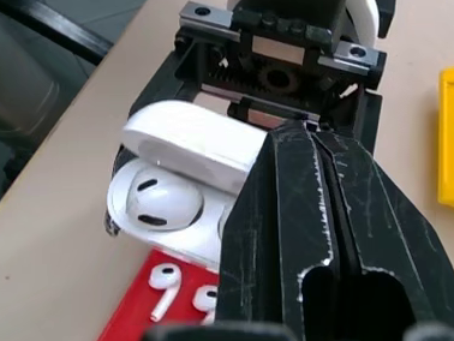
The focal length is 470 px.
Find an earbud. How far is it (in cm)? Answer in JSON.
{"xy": [166, 275], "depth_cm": 27.3}
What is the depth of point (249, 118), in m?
0.183
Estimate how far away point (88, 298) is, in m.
0.265
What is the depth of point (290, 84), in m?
0.175
